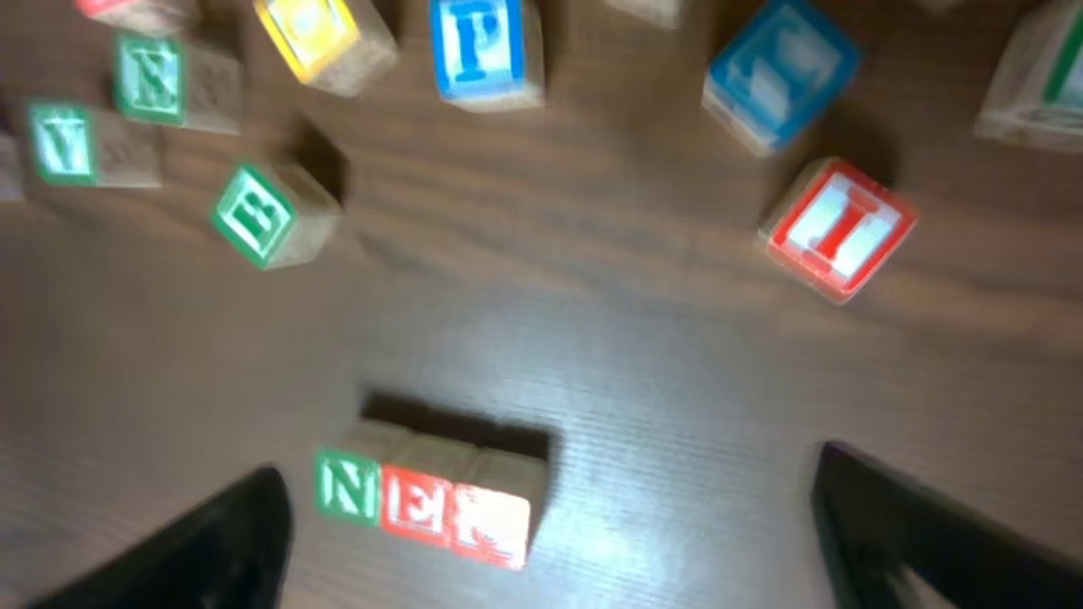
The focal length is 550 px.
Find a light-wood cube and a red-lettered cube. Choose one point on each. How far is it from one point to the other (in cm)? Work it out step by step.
Light-wood cube: at (332, 36), depth ≈ 18.5 cm
Red-lettered cube: at (840, 225), depth ≈ 15.8 cm
Difference across the image ≈ 17.1 cm
Depth difference = 18.5 - 15.8 = 2.7 cm
Straight-line distance = √(difference across the image² + depth difference²) = √(17.1² + 2.7²) = 17.3 cm
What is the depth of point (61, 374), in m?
0.291
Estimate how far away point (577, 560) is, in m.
0.235
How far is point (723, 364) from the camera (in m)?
0.204
